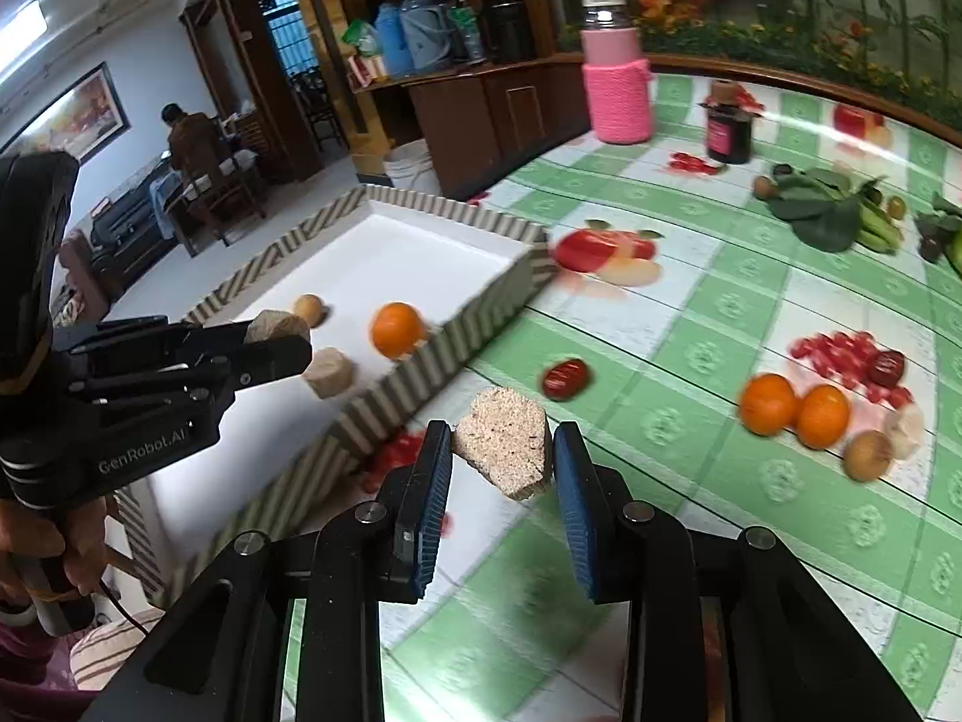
The true width of the beige rough chunk at 504,435 is 30 mm.
The camera sees the beige rough chunk at 504,435 at a depth of 116 mm.
